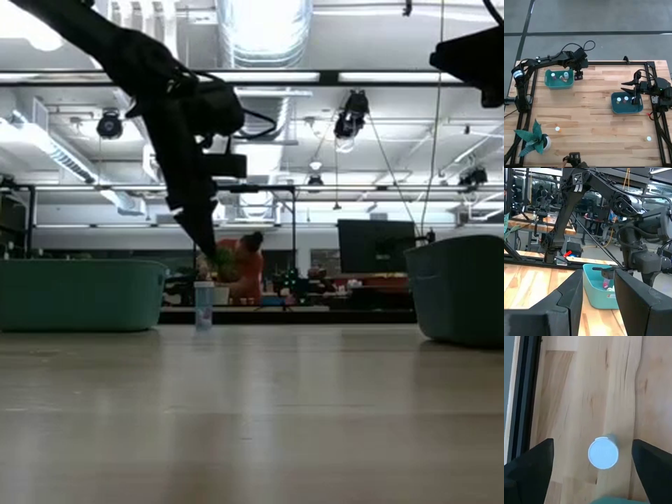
How far do the fingertips need to slide left or right to match up with the black frame rail near (527, 383)?
A: left by 7.3 centimetres
B: right by 7.3 centimetres
A: left by 7.3 centimetres

How far do the fingertips need to slide left or right to match up with the small white medicine bottle near (603, 453), in cm?
Right by 1.1 centimetres

Range to the small white medicine bottle near (603, 453)?
A: 6.9 centimetres
B: 20.4 centimetres
C: 9.9 centimetres
D: 14.2 centimetres
D: 14.2 centimetres

Compute the depth of the black frame rail near (527, 383) in camera coordinates.
A: 20.7 centimetres
B: 13.4 centimetres
A: 20.7 centimetres

